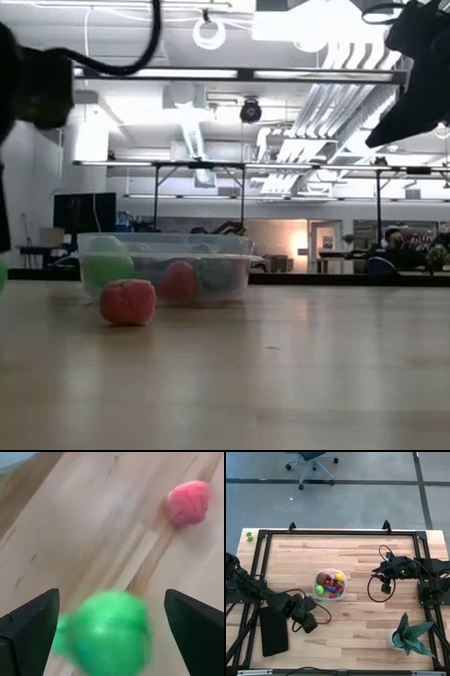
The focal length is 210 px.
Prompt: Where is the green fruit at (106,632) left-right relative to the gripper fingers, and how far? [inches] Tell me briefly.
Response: Looks like 0.2 inches left.

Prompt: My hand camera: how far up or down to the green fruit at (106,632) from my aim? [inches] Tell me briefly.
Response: Roughly 0.7 inches down.

